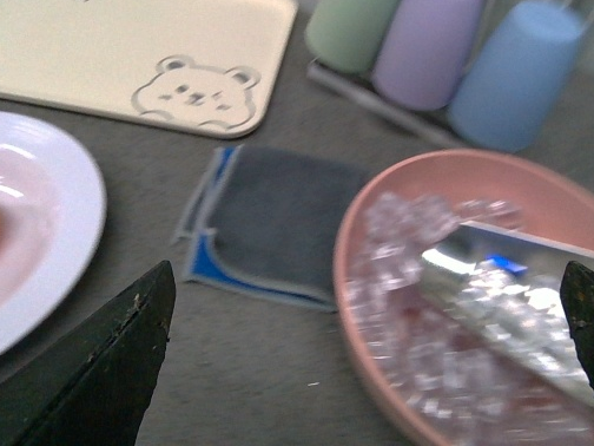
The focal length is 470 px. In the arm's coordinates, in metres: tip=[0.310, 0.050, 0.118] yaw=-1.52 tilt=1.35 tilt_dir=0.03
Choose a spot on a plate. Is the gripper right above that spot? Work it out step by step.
Plate: at (33, 171)
Going straight down, the gripper lands: below the image
Gap right in the image ≈ -0.216 m
Gap up in the image ≈ 0.207 m
Image right, in the arm's axes = (cos(yaw), sin(yaw)) = (cos(-1.52), sin(-1.52)) = (0.051, -0.999)
Image up, in the arm's axes = (-sin(yaw), cos(yaw)) = (0.999, 0.051)
Move = gap right * image right + gap up * image up = -0.216 * (0.051, -0.999) + 0.207 * (0.999, 0.051) = (0.196, 0.226) m
Target = tip + move = (0.310, 0.050) + (0.196, 0.226) = (0.506, 0.276) m
Length of the move = sqrt(0.196^2 + 0.226^2) = 0.299 m
Lined up (within 0.02 m)? 0.299 >= 0.02, so no
